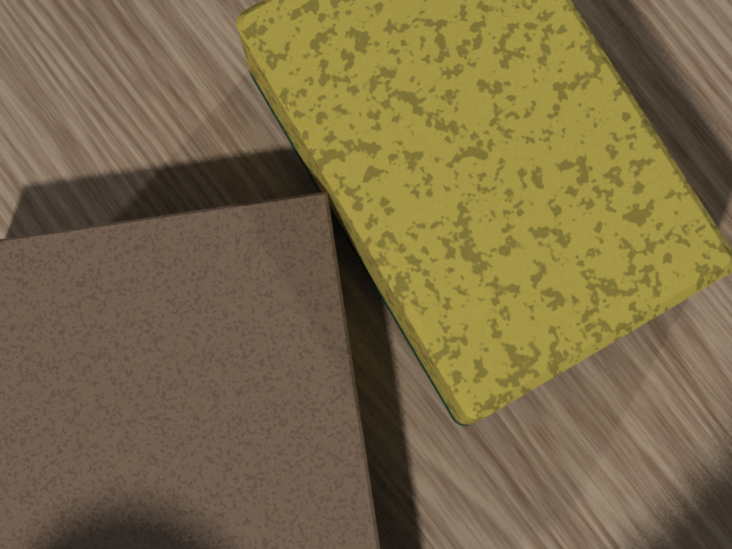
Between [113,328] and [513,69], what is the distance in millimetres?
112

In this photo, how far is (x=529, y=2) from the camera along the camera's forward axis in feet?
0.89

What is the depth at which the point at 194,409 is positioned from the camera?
0.877 feet

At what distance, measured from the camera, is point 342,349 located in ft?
0.88

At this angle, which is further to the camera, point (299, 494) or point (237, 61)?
point (237, 61)

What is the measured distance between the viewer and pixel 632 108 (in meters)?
0.27

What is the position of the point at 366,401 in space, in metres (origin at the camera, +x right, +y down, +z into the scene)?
(0.000, 0.032, 0.292)

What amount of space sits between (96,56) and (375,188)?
0.10 m

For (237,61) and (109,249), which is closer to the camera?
(109,249)

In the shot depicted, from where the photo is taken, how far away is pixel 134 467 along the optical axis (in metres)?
0.27

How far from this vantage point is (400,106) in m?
0.27

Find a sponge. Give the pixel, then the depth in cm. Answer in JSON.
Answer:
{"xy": [485, 180], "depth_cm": 26.4}

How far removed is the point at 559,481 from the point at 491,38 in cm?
11.0

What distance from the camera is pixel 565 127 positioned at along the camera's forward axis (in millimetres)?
266

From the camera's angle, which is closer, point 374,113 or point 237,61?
point 374,113

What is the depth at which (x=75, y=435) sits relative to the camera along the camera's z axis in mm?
266

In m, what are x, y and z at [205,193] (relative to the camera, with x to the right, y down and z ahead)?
(-0.042, -0.021, 0.301)

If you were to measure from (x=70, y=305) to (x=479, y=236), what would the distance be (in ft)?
0.32
